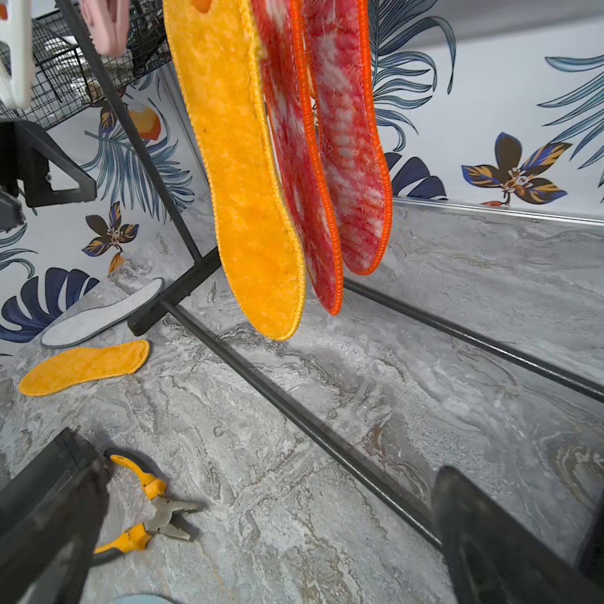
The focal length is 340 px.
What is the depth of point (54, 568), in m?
0.076
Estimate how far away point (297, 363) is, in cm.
43.7
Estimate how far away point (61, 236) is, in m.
0.700
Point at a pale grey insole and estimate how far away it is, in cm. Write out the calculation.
Pixel: (103, 314)
Edges: (43, 345), (162, 289)
Span in the image = sqrt((162 - 43)**2 + (345 - 289)**2) = 132 px
Real span ~ 24.8 cm
Distance = focal length * real span / span in the image = 340 * 24.8 / 132 = 63.9 cm
